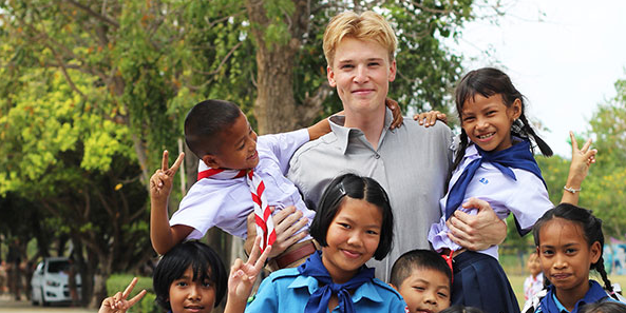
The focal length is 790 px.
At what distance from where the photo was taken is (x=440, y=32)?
1158cm

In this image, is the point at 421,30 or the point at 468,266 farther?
the point at 421,30

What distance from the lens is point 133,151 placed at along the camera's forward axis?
20.1 metres

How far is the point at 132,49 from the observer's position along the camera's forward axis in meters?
12.8

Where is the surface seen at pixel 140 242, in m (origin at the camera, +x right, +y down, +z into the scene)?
(-6.71, 3.38, 30.89)

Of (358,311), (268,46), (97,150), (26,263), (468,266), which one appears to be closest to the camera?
(358,311)

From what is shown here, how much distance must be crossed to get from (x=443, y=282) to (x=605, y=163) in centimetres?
4543

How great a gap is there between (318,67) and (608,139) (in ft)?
109

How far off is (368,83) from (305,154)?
1.68 ft

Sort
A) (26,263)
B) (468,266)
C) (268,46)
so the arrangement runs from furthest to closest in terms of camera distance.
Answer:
1. (26,263)
2. (268,46)
3. (468,266)

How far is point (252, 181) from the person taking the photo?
368 centimetres

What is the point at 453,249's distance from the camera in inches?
146

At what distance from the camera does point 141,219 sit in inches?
1129

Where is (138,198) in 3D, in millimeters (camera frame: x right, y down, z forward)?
(-6263, 1518, 28465)

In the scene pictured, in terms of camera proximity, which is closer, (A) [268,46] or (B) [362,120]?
(B) [362,120]

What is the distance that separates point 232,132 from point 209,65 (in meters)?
10.1

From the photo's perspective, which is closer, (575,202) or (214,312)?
(575,202)

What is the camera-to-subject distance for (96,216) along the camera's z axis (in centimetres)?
2939

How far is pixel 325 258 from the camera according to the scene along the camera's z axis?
10.2ft

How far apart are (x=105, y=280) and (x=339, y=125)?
83.3ft

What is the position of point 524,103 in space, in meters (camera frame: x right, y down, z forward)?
(1.05, -0.26, 3.94)

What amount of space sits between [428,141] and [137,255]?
28.8 m

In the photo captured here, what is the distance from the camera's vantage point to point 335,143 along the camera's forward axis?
4.03 meters
